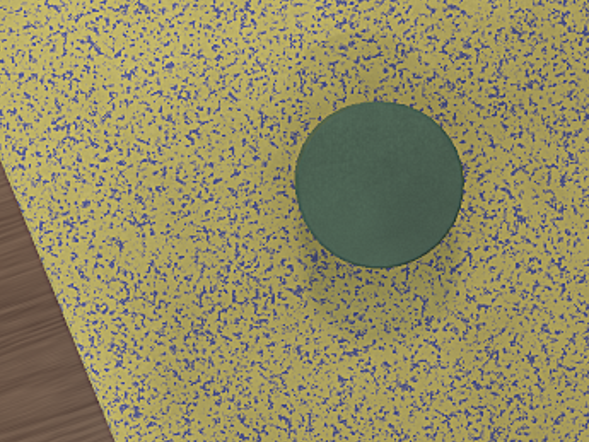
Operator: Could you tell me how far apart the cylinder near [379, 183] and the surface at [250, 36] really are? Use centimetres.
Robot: 7.6 cm
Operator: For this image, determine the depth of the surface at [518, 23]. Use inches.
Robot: 13.4 in
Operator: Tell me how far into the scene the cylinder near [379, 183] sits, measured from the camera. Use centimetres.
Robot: 32.0 cm
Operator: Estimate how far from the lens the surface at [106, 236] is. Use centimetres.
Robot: 34.7 cm
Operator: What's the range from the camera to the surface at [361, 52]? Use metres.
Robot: 0.341 m
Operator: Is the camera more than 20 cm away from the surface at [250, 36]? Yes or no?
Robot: yes
